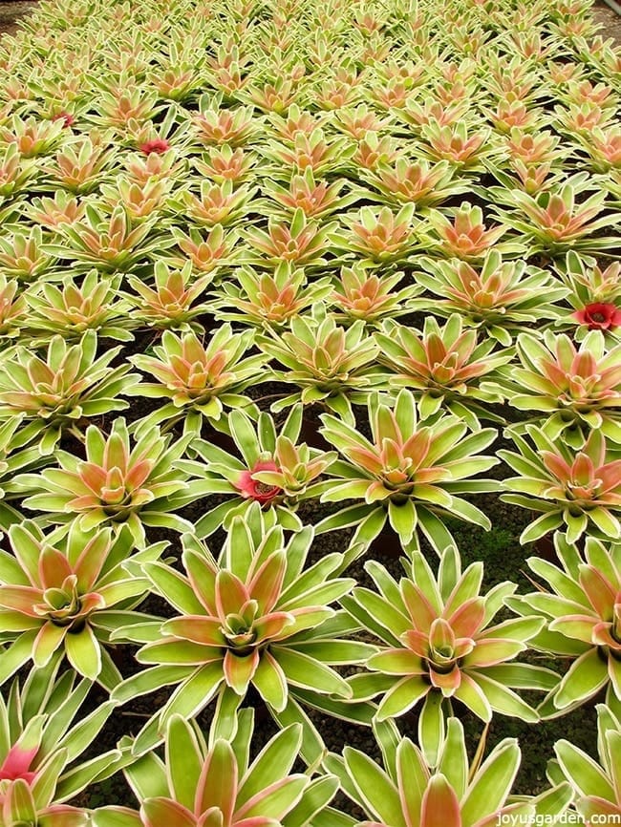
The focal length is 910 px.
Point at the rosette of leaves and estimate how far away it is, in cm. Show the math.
Pixel: (248, 632)
Endpoints: (115, 689), (353, 583)
Apparent size = √((353 − 115)² + (689 − 583)²) = 261 px
Real size ≈ 35.1 cm
Depth = focal length × real size / apparent size = 910 × 35.1 / 261 = 122.4 cm
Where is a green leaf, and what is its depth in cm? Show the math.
Pixel: (182, 760)
Endpoints: (179, 715), (188, 809)
Apparent size = √((188 − 179)² + (809 − 715)²) = 94 px
Real size ≈ 11.1 cm
Depth = focal length × real size / apparent size = 910 × 11.1 / 94 = 107.5 cm
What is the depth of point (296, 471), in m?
1.436
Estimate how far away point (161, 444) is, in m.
1.482
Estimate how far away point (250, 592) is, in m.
1.241
